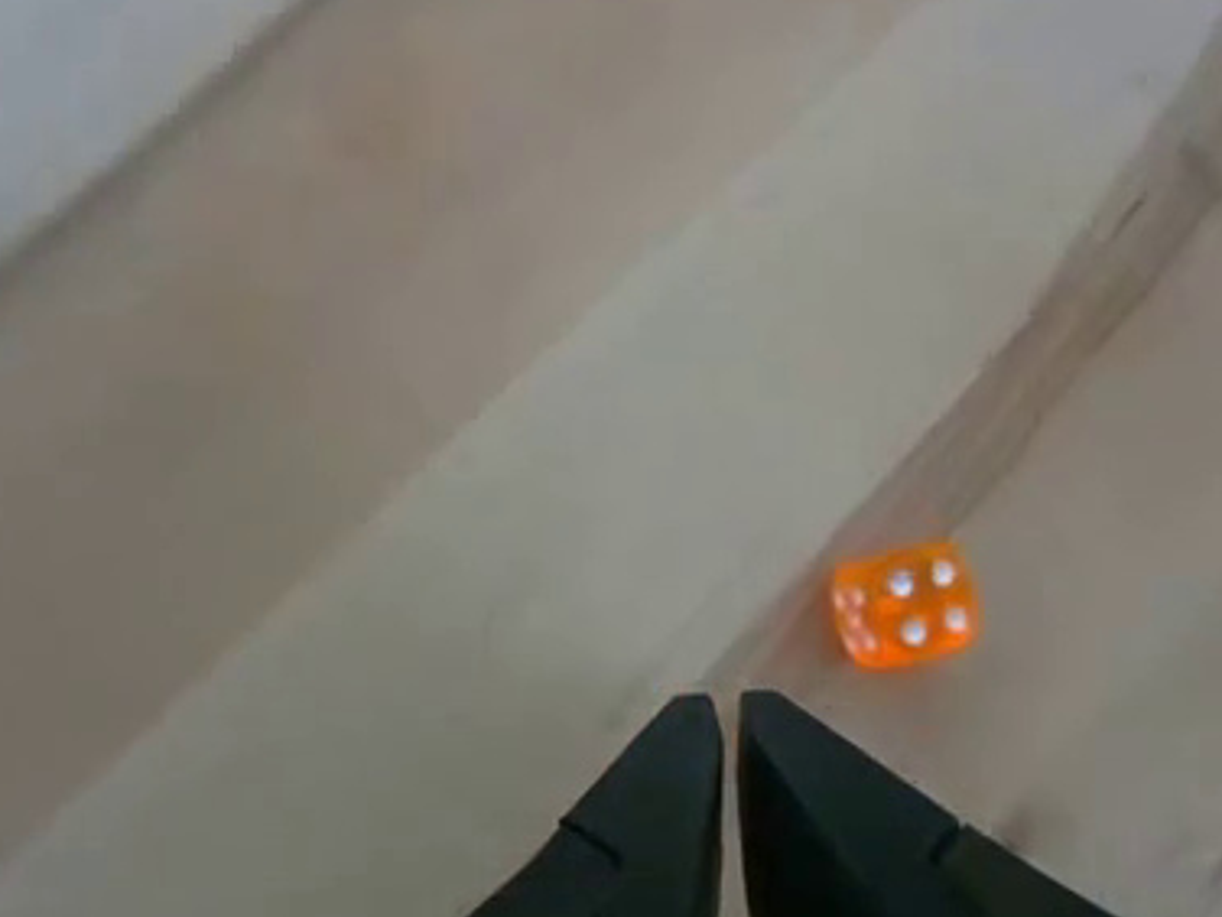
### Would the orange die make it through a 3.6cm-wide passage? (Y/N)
Y

